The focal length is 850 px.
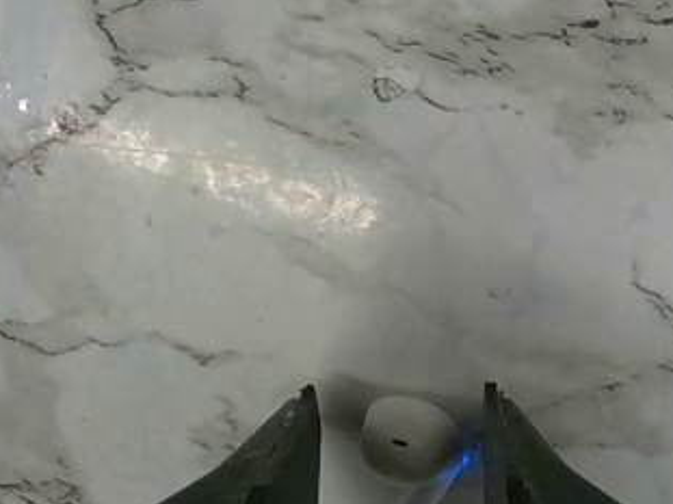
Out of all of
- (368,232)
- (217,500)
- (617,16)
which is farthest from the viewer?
(368,232)

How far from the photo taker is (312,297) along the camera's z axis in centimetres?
15.1

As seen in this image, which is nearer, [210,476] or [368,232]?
[210,476]

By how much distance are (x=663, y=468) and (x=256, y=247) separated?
82mm

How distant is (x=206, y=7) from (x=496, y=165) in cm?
5.3

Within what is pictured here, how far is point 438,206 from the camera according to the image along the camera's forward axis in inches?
5.53

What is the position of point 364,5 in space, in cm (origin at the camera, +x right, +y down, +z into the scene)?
(0.5, -3.8, 13.4)

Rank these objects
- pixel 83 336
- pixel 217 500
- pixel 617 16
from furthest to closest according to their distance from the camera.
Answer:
pixel 83 336
pixel 617 16
pixel 217 500

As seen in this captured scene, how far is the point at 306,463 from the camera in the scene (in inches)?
5.19

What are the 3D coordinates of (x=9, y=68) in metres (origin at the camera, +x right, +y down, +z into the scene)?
(-0.055, -0.031, 0.154)

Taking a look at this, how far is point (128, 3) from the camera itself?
0.474 ft

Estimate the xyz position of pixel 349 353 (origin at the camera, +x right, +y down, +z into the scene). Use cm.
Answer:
(0.3, 1.8, 15.3)

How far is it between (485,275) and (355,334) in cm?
2.6

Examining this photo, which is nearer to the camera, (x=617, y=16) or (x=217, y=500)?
(x=217, y=500)

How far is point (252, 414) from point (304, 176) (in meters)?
0.047

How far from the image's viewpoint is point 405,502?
158 mm

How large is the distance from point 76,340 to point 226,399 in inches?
1.21

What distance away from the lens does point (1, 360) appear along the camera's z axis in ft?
0.567

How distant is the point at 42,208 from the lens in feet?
0.525

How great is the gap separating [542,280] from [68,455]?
10.2 cm

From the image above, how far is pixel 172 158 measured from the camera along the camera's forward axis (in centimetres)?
15.1

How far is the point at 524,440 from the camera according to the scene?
117 mm
